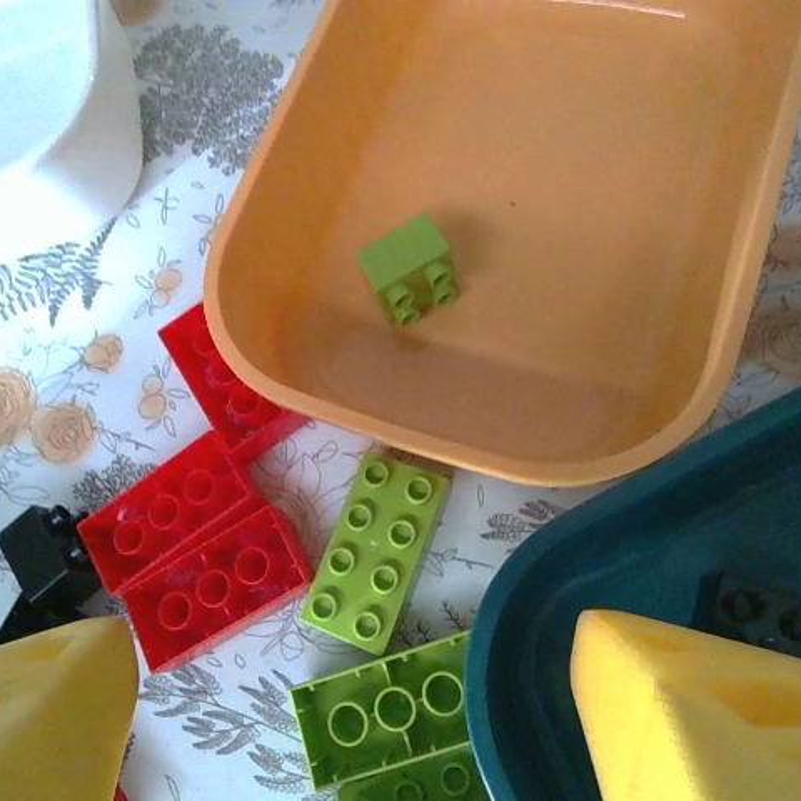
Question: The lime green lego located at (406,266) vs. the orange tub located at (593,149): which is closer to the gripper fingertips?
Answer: lime green lego

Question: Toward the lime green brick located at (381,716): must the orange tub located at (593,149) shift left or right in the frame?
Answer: left

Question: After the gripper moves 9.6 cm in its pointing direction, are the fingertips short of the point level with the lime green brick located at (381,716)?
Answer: no

